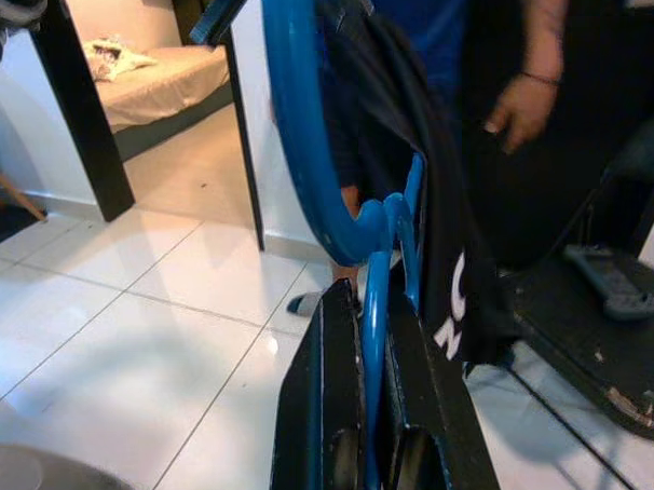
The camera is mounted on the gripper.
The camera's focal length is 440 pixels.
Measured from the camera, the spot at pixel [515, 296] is 0.840 meters away.
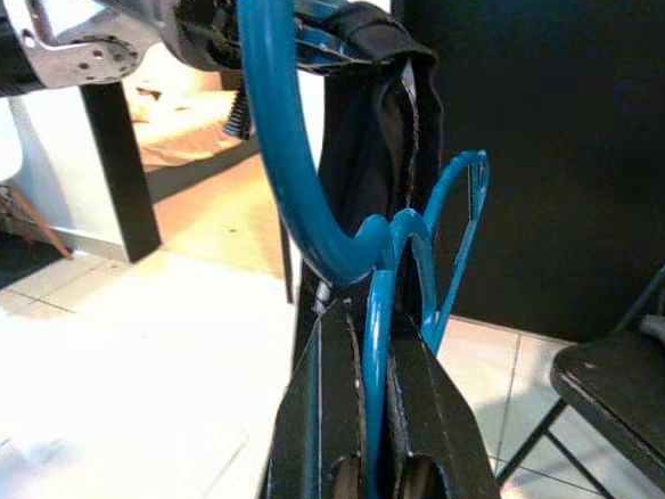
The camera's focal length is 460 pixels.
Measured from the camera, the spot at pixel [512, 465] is 0.880 meters away.
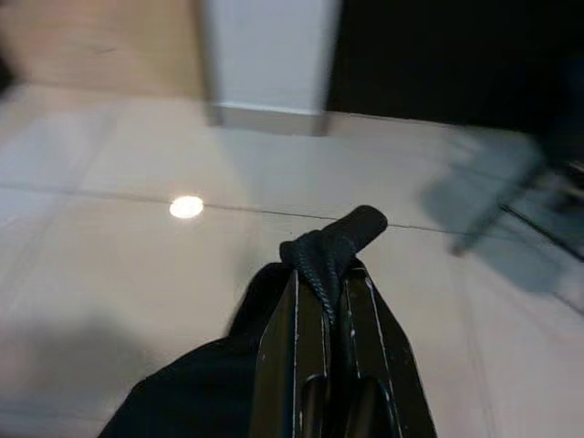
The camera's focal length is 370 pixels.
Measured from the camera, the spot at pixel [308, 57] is 1.028 meters away.
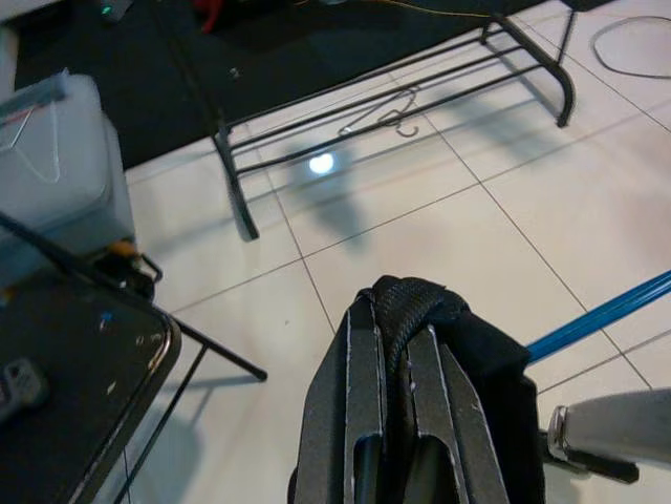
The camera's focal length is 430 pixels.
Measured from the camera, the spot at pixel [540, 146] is 1.215 meters away.
